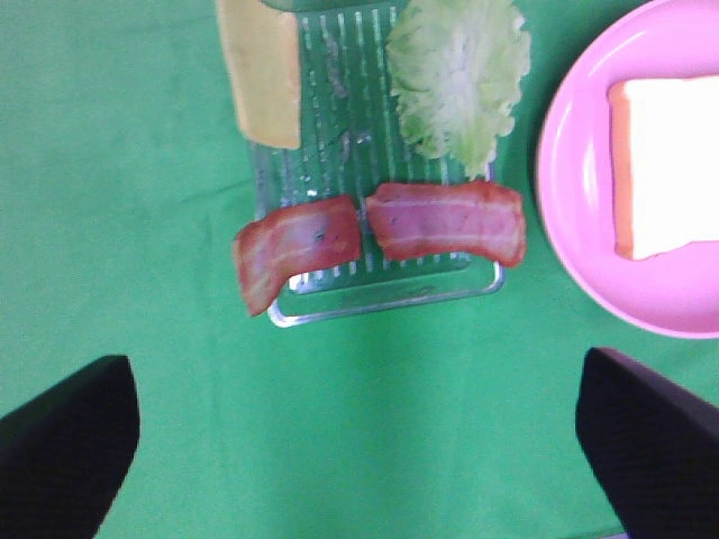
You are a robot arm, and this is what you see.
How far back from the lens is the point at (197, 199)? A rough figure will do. roughly 35 centimetres
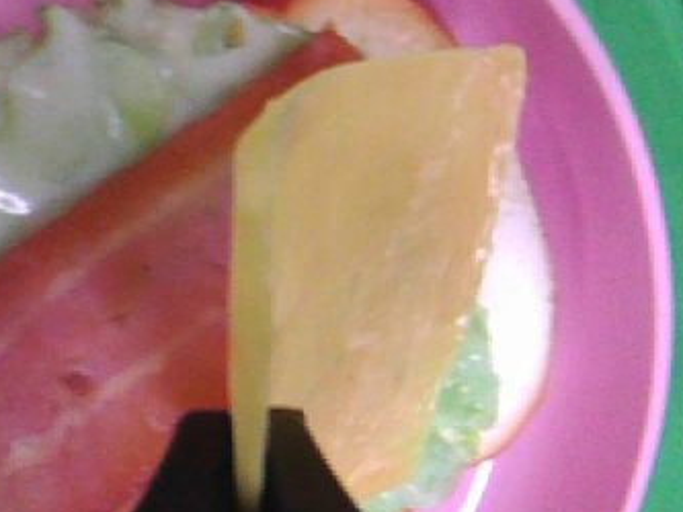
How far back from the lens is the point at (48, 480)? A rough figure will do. roughly 15 centimetres
